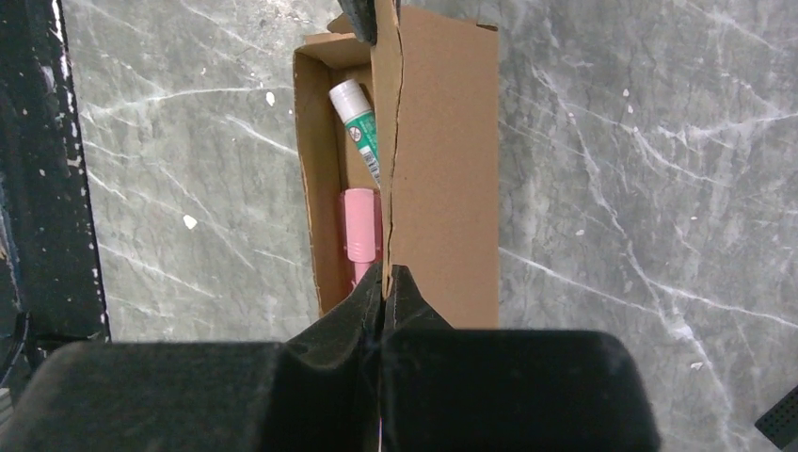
the box seen at x=427, y=71 approach depth from the fingertips: 0.075 meters
the box seen at x=427, y=71 lateral side relative to the gripper: right
range to the green glue stick seen at x=347, y=96 from gripper tips: 0.140 meters
